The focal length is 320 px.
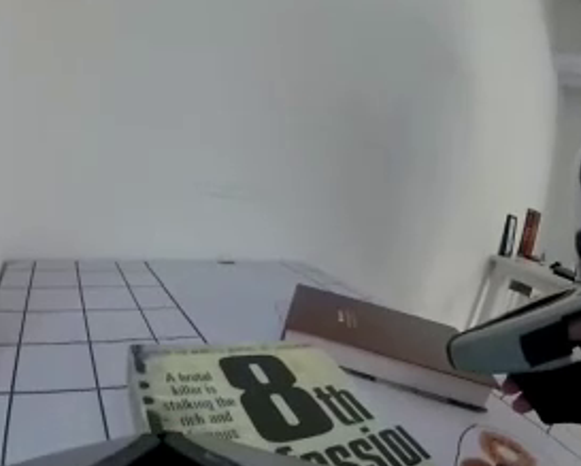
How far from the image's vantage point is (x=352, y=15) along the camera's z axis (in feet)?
2.28

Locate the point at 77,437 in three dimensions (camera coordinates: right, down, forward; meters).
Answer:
(-0.122, 0.129, 0.143)

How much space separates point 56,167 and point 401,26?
2.823 feet

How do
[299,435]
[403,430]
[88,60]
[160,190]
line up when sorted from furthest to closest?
[160,190], [88,60], [403,430], [299,435]

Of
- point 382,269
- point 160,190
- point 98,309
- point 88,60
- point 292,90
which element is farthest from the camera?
point 382,269

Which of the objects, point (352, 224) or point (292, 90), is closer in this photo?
point (292, 90)

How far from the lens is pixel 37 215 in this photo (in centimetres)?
37.4

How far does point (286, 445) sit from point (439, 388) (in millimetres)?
228

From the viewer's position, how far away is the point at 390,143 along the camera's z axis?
2.784ft

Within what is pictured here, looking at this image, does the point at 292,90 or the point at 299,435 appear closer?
the point at 299,435

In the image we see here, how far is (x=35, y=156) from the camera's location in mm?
359

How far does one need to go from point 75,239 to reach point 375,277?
77.4 centimetres

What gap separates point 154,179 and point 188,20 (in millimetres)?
272

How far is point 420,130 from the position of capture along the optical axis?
0.93 m

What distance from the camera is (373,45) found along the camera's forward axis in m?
0.75

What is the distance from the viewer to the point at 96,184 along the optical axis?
430mm

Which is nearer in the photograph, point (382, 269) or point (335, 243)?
point (335, 243)

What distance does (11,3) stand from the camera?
29.2 cm

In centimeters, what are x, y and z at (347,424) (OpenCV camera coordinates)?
(4.4, 11.9, 19.6)

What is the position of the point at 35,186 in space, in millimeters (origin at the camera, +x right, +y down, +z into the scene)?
(-356, -83, 366)

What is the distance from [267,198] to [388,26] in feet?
1.77

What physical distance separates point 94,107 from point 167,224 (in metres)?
0.23

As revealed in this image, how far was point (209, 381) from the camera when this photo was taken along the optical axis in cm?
19.4
